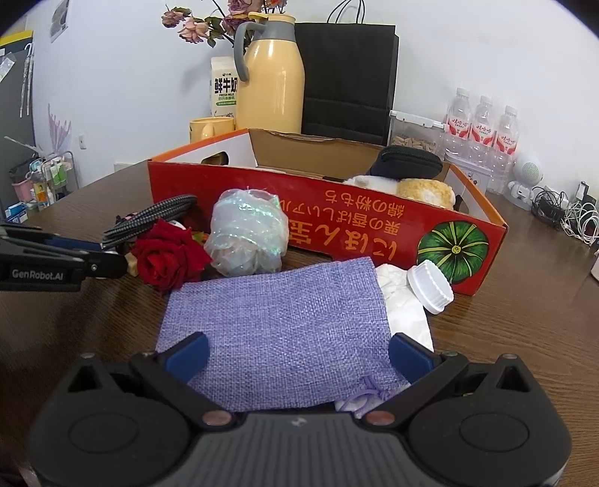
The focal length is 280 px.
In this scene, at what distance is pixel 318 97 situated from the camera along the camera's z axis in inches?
21.25

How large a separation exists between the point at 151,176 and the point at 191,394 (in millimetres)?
245

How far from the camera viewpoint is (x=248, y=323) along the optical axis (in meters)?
0.163

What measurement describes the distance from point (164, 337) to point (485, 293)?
10.32 inches

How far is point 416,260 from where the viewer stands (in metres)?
0.206

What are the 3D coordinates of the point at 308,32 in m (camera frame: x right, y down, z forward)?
(0.020, -0.545, 0.461)

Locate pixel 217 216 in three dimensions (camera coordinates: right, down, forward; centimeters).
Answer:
(-5.7, -3.8, 18.5)

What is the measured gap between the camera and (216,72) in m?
0.508

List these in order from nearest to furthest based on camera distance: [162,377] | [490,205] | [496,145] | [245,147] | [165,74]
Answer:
[162,377], [490,205], [245,147], [496,145], [165,74]

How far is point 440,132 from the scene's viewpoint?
17.72 inches

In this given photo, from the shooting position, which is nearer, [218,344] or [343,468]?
[343,468]

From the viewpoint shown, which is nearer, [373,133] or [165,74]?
[373,133]

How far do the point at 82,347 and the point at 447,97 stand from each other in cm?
77.1

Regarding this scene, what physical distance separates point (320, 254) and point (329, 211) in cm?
4.5

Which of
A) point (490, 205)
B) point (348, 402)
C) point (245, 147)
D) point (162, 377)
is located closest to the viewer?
point (162, 377)

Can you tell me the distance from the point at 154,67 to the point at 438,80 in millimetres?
968

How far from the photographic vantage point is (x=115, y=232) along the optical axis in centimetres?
17.0

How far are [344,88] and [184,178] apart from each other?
0.464 metres

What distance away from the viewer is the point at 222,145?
0.345 meters

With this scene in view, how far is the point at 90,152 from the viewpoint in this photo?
1134 millimetres

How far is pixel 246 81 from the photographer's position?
1.418 feet

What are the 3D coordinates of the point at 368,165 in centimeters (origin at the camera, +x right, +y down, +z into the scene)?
(10.2, -15.6, 38.4)

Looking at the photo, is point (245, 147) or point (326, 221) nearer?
point (326, 221)
